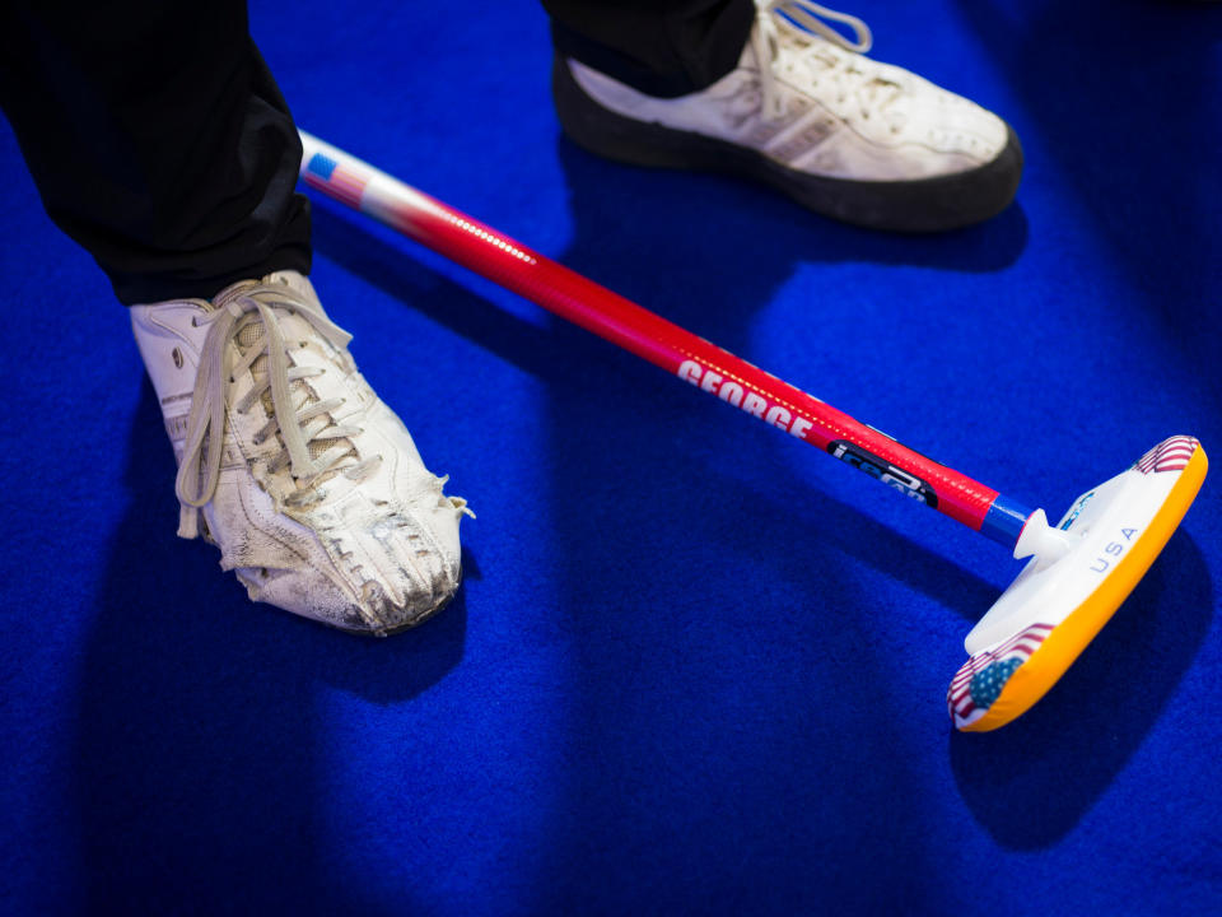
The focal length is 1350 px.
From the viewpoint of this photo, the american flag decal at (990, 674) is 0.65 meters away.
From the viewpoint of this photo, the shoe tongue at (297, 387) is 0.77 meters away.
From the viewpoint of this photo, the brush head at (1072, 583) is 0.67 meters away.
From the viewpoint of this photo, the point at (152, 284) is 0.75 meters away.
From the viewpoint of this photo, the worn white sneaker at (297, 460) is 0.74 meters away.
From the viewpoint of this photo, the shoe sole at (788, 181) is 0.92 meters away.
